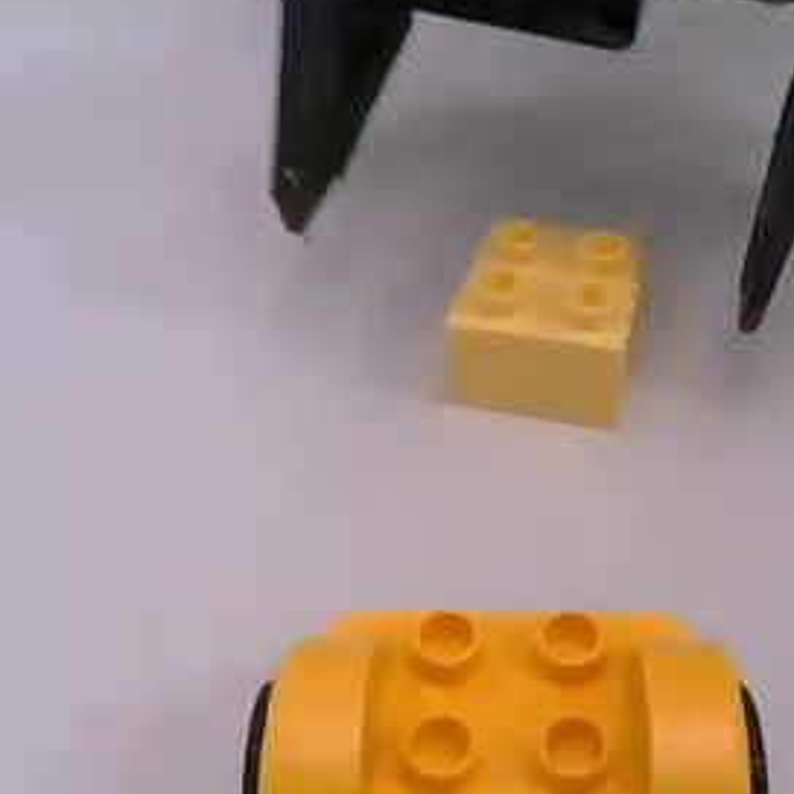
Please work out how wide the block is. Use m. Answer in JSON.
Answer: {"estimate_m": 0.033}
